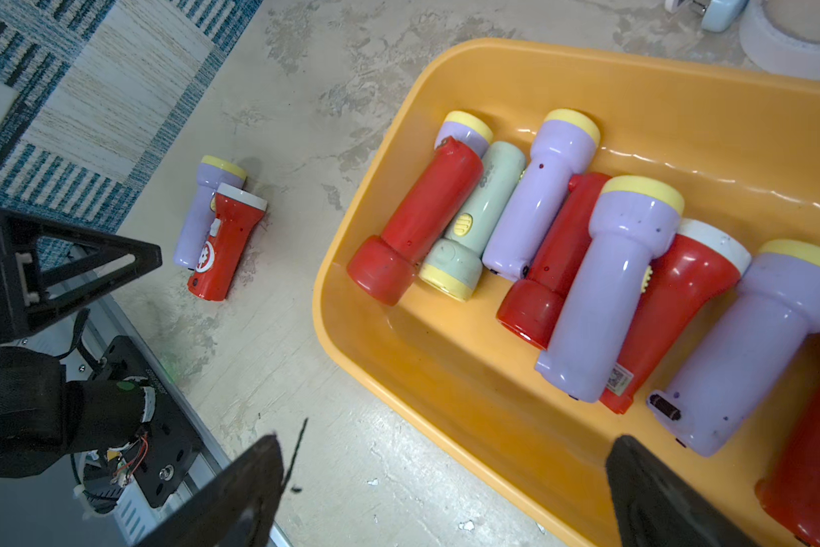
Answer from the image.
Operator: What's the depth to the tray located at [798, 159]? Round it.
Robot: 21 centimetres.
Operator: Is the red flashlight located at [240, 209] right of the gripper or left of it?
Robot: Left.
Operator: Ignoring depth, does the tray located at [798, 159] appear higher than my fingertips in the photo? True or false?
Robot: True.
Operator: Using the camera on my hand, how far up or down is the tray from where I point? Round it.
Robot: Up by 5 centimetres.
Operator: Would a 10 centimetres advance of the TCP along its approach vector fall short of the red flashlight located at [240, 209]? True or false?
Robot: True.
